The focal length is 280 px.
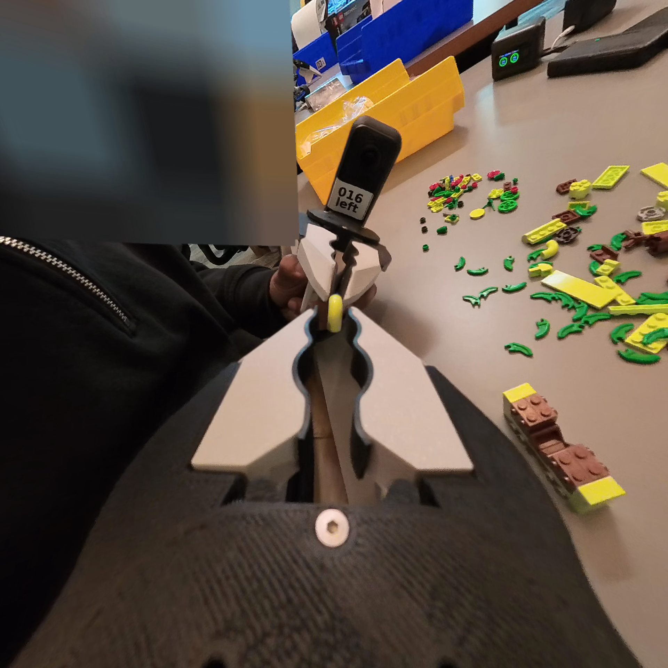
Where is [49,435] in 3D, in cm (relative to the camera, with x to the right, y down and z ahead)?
(-14.0, 5.0, 13.8)

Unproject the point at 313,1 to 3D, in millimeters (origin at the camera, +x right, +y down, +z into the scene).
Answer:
(-125, -2037, 1719)

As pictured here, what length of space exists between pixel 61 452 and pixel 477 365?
0.883 ft

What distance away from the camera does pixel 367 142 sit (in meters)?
0.233

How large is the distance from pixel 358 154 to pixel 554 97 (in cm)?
41.3

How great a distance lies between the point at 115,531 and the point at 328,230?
9.15 inches

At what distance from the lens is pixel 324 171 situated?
0.496 metres

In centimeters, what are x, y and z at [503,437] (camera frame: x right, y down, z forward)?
(4.3, 2.6, 7.0)

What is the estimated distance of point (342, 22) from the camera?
937 mm

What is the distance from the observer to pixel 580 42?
0.443 metres

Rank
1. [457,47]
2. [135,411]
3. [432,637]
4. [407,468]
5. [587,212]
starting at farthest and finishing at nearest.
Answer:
[457,47] → [587,212] → [135,411] → [407,468] → [432,637]

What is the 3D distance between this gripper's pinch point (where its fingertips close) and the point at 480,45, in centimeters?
92.5

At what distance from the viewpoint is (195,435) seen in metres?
0.071

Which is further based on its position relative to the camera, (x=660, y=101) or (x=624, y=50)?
(x=624, y=50)

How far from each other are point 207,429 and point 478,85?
803mm

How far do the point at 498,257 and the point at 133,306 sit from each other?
1.079ft

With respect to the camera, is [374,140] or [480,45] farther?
[480,45]

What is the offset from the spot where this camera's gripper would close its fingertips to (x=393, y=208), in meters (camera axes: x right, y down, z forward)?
(0.091, -0.178, 0.278)

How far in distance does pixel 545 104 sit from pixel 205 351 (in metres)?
0.589

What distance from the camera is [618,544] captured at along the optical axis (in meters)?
0.141

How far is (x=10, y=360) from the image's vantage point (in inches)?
5.31

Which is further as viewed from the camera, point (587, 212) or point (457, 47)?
point (457, 47)

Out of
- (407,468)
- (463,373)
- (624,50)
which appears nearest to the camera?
(407,468)

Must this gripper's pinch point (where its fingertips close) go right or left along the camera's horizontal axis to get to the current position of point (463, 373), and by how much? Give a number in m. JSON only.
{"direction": "right", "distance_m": 0.106}

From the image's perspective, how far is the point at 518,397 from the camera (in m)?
0.171

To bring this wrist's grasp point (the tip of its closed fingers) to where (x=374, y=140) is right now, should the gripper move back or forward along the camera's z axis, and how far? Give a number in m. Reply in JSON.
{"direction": "forward", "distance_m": 0.079}

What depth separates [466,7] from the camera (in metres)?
0.650
